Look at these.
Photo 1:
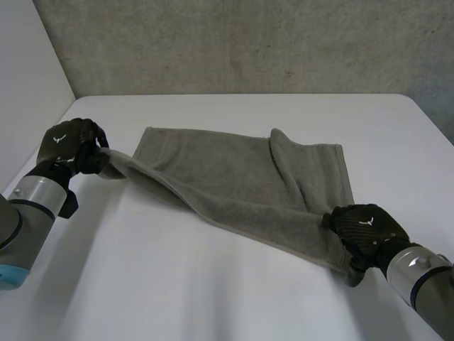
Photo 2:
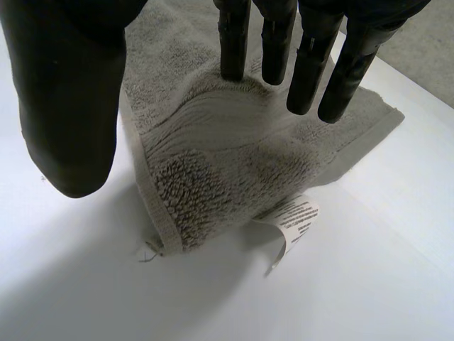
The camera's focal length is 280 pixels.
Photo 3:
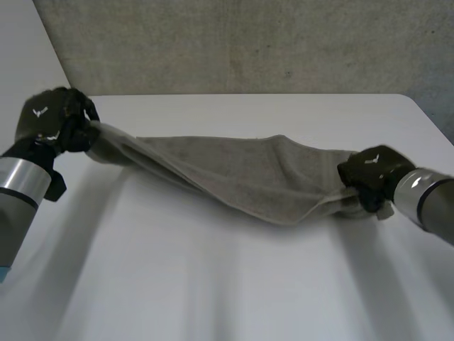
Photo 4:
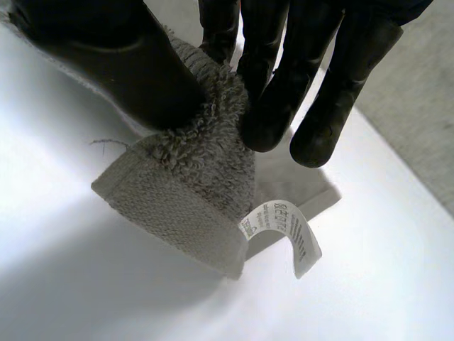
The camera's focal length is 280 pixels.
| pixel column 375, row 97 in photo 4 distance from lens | 60.9 cm |
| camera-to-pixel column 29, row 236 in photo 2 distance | 20.6 cm |
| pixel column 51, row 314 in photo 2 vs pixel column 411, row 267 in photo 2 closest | pixel column 51, row 314 in photo 2 |
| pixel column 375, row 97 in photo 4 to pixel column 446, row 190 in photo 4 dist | 24.6 cm |
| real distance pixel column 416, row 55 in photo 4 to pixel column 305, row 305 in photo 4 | 52.9 cm |
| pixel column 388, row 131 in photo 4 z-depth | 61.6 cm |
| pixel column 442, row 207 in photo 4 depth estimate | 59.4 cm |
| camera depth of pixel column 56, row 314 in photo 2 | 18.5 cm |
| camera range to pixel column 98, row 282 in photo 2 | 20.0 cm |
